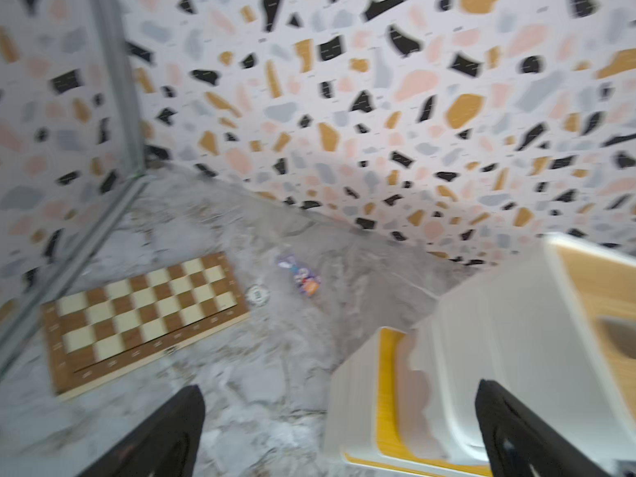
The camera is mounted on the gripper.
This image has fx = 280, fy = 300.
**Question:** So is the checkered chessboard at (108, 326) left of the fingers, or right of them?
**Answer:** left

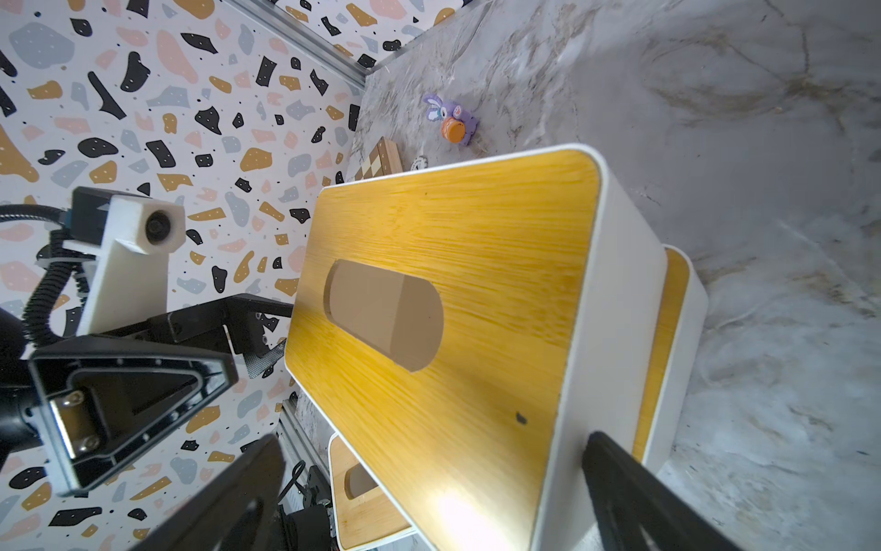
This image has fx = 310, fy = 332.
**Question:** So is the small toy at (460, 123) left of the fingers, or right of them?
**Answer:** right

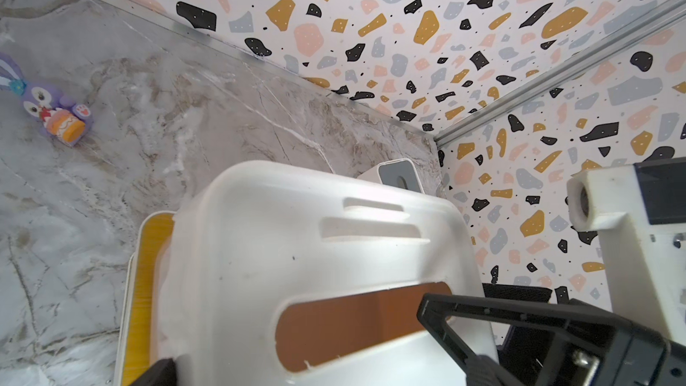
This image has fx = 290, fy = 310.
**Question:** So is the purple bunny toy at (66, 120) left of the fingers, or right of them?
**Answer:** left

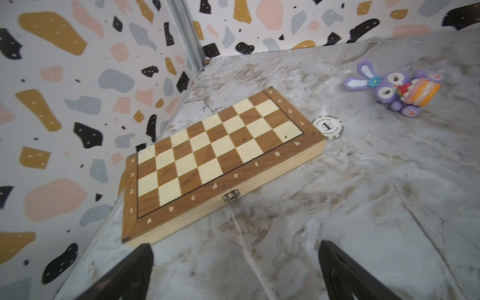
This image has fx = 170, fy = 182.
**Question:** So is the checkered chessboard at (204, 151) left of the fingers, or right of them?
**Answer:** left

